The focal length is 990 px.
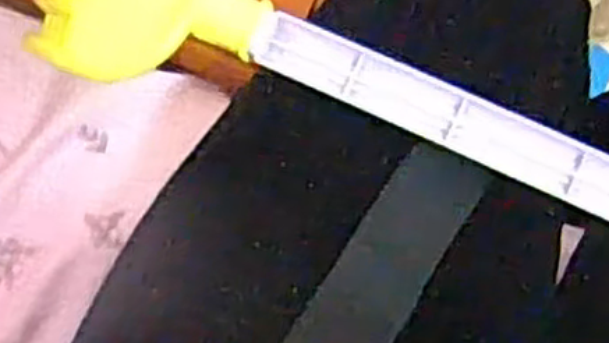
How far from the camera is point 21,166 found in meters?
0.442

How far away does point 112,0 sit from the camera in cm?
39.3

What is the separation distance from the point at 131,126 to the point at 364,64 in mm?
126

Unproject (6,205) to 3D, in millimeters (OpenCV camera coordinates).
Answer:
(-127, 15, 438)

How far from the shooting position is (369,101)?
38.5 centimetres

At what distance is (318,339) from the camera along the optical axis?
330 mm

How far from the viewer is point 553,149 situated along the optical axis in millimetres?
373

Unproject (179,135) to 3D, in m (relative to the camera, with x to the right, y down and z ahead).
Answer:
(-0.057, -0.016, 0.464)

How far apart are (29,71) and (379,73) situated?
16.7cm

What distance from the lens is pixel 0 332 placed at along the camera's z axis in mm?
428

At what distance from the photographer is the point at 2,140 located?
0.445m

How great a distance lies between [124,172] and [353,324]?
0.521ft

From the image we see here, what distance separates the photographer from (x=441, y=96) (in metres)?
0.381

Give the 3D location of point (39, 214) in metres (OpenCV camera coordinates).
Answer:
(-0.113, 0.018, 0.438)

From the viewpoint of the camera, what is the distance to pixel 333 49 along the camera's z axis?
0.392m

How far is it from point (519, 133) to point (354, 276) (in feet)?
0.288
